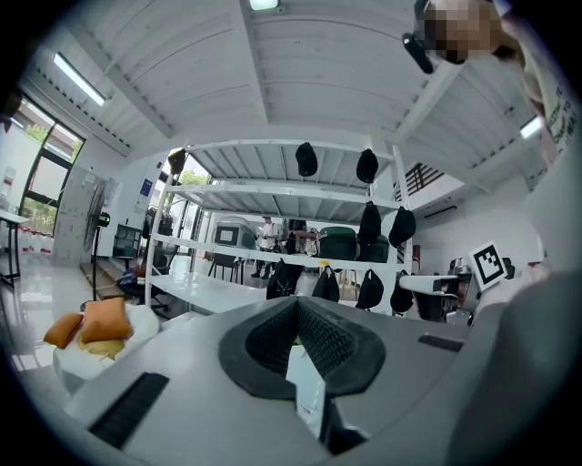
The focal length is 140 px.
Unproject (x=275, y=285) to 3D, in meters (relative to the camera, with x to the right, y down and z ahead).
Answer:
(-0.091, 0.287, 0.697)

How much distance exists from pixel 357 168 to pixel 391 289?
3.781 feet

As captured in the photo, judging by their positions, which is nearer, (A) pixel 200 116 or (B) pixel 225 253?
(B) pixel 225 253

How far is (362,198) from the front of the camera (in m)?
0.82

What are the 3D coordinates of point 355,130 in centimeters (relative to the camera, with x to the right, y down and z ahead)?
(82.3, -134.4, 149.8)

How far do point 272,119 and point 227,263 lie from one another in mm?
2376

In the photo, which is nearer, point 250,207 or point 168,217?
point 250,207

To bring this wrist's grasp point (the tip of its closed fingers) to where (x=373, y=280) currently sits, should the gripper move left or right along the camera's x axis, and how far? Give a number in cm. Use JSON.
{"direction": "right", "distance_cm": 42.7}

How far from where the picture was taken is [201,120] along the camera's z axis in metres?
1.59

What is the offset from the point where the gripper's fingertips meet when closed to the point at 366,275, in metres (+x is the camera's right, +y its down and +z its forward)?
(0.403, 0.195, 0.594)

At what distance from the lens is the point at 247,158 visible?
46.46 inches

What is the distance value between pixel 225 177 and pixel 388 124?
2358mm

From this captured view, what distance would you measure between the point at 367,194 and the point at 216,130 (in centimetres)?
235.0

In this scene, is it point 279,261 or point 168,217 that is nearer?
point 279,261

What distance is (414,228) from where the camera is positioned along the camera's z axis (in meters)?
0.70

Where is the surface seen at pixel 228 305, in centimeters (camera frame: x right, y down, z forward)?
(-43.2, 49.7, 80.6)

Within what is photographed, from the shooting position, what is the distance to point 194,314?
1.22m

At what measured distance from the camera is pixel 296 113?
61.10 inches

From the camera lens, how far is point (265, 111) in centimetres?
137.6

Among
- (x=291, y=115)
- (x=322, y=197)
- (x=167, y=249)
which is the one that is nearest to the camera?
(x=322, y=197)

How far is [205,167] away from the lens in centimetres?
132.2

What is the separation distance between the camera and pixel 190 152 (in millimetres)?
1024

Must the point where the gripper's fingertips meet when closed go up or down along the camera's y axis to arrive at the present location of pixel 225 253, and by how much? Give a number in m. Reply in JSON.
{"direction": "down", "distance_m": 0.084}

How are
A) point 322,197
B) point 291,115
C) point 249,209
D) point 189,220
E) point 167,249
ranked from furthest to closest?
point 189,220, point 167,249, point 291,115, point 249,209, point 322,197

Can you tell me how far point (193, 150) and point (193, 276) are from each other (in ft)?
4.16

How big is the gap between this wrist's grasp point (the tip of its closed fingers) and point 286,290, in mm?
640

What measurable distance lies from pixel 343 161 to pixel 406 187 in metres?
0.55
